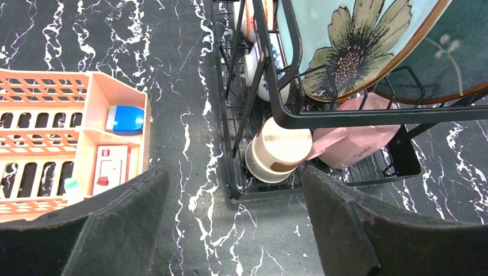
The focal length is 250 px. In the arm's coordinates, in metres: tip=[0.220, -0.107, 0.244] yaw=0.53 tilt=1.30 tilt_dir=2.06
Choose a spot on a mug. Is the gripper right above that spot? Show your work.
Mug: pixel (351, 144)
Going straight down, the gripper lands at: (212, 218)
Gap right in the picture ≈ 0.171 m
Gap up in the picture ≈ 0.085 m
Picture right, in the arm's axes = (cos(yaw), sin(yaw)) = (cos(0.53), sin(0.53)) = (0.863, 0.506)
Picture up, in the arm's axes = (-sin(yaw), cos(yaw)) = (-0.506, 0.863)
Move = gap right × picture right + gap up × picture up = 0.171 × (0.863, 0.506) + 0.085 × (-0.506, 0.863) = (0.105, 0.160) m
Goal = tip + move = (0.220, -0.107) + (0.105, 0.160) = (0.325, 0.053) m
Length of the move = √(0.105² + 0.160²) = 0.191 m
Lined up (within 0.02 m)? 0.191 ≥ 0.02, so no
